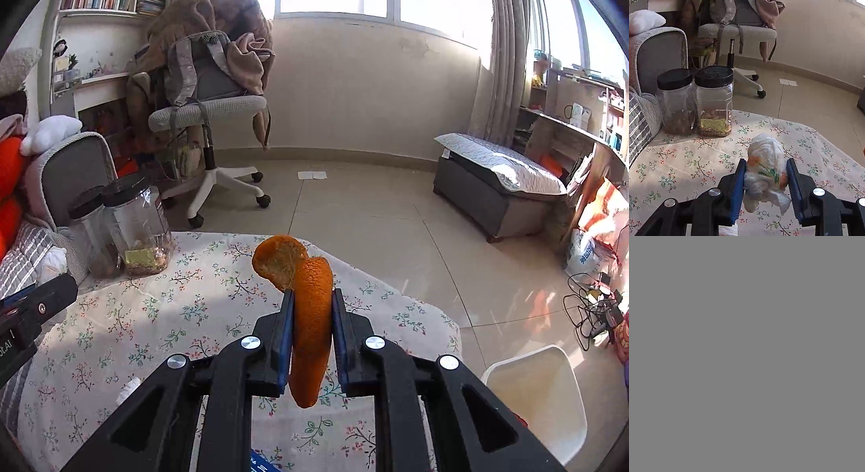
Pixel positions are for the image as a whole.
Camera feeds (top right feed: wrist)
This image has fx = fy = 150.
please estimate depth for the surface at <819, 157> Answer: approx. 0.361 metres
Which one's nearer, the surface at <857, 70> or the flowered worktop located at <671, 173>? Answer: the flowered worktop located at <671, 173>
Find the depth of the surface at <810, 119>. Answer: approx. 0.956 metres
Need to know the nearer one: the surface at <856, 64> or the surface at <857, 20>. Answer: the surface at <857, 20>
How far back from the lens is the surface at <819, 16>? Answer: approx. 1.204 metres
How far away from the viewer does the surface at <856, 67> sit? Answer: approx. 1.358 metres
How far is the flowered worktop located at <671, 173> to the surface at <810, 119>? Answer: approx. 0.896 metres
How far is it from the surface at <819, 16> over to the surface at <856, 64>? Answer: approx. 0.694 metres
